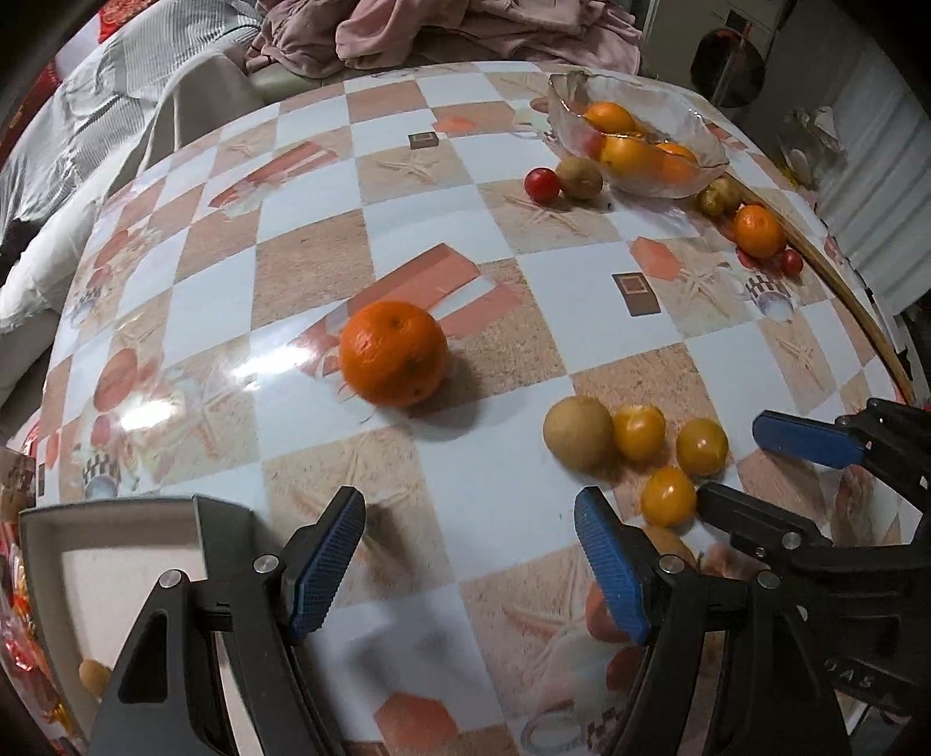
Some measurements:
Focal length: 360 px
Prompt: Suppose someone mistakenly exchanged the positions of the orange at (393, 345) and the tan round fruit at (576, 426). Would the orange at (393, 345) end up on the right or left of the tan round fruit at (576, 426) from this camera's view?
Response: right

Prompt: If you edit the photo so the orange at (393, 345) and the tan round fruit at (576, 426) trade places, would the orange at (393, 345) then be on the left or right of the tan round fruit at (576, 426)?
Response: right

